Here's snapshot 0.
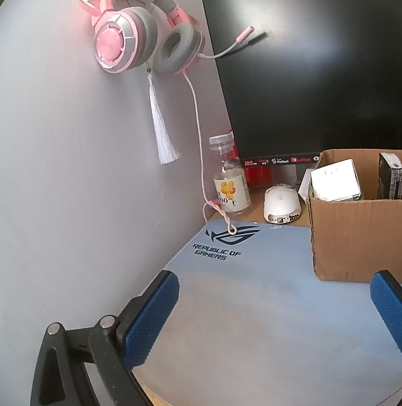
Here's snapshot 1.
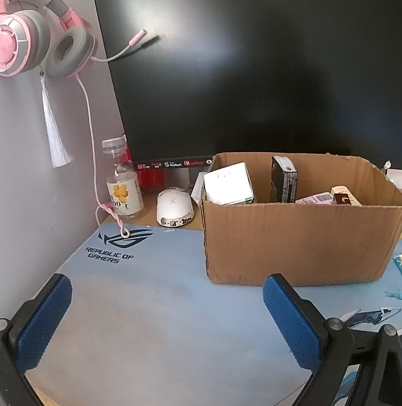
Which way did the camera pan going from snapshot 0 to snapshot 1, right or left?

right

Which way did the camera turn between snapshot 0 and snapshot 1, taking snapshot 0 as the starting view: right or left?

right

